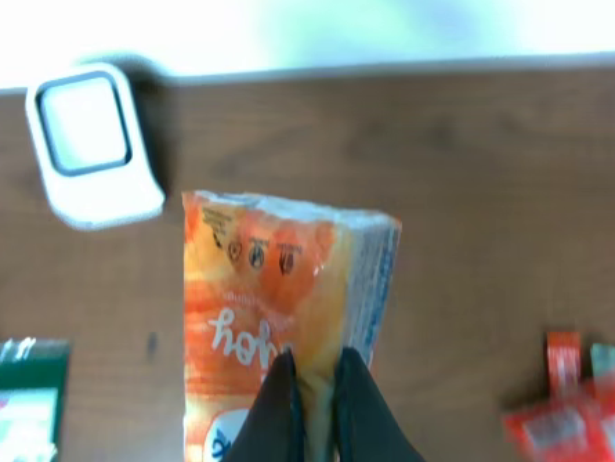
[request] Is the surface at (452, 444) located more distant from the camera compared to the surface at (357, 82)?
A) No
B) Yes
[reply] A
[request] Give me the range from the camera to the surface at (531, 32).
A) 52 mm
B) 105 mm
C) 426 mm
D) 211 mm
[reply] C
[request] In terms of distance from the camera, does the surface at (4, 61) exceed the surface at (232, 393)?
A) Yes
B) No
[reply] A
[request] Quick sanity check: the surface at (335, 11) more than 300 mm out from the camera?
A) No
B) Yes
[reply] B
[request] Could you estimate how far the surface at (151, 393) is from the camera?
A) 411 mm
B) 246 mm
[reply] A
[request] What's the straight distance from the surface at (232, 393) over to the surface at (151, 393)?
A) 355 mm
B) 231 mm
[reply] A
